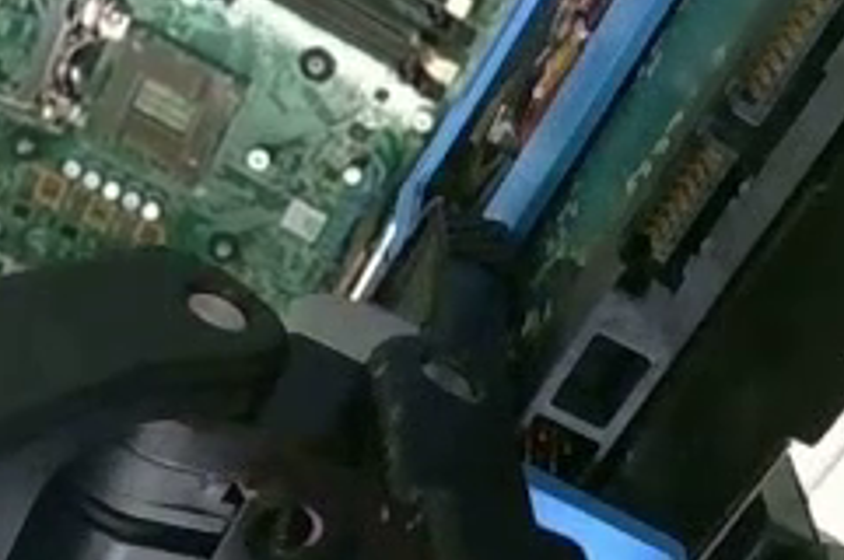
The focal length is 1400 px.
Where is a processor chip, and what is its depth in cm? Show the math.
Position in the image: (162, 103)
Opposite edges: (105, 72), (221, 137)
Span in pixels = sqrt((221 - 105)^2 + (137 - 72)^2) = 133 px
Real span: about 4.3 cm
Distance = focal length * real span / span in pixels = 1400 * 4.3 / 133 = 45.3 cm
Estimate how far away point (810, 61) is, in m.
0.115
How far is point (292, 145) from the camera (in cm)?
46.6
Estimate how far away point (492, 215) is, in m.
0.160
